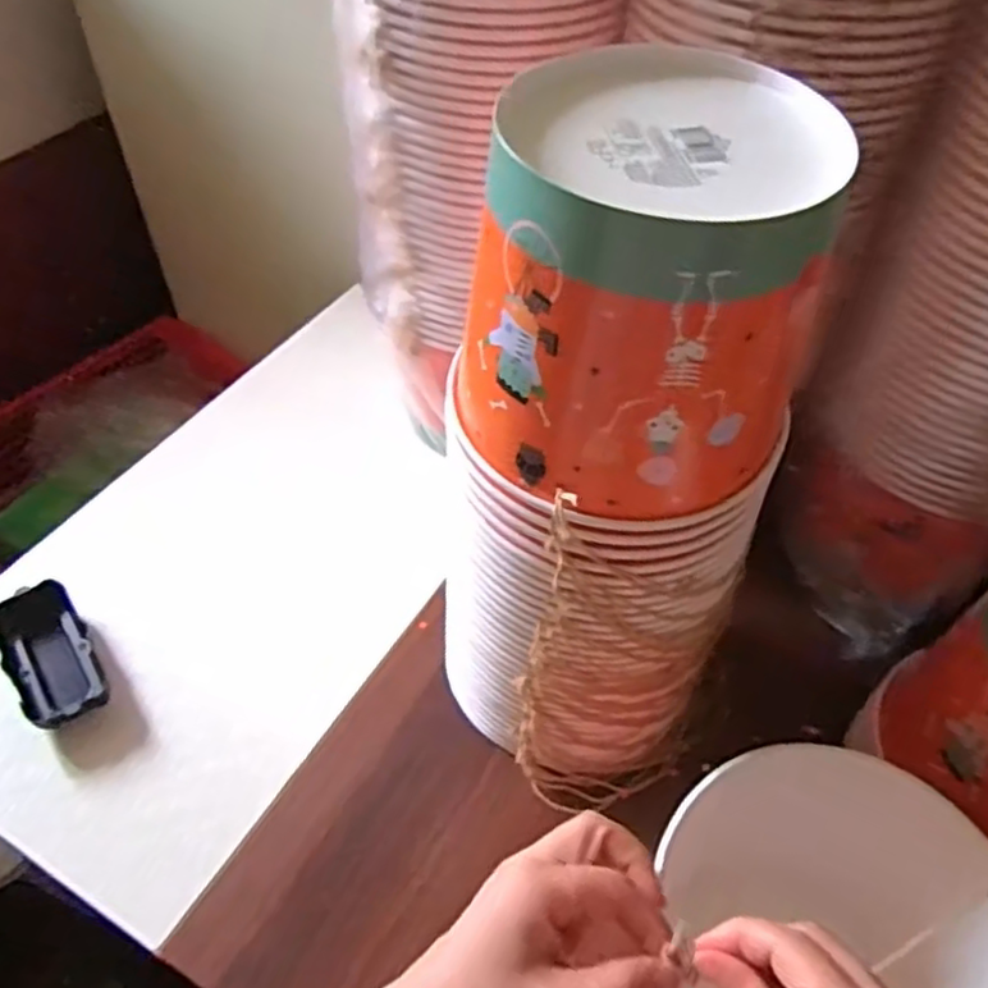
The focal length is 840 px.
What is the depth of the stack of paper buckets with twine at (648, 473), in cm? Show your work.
Endpoints: (726, 52), (537, 793)
Real size ≈ 40.1 cm
Size in pixels = √((726 − 537)² + (793 − 52)²) = 765 px
Distance = focal length × real size / size in pixels = 840 × 40.1 / 765 = 44.0 cm
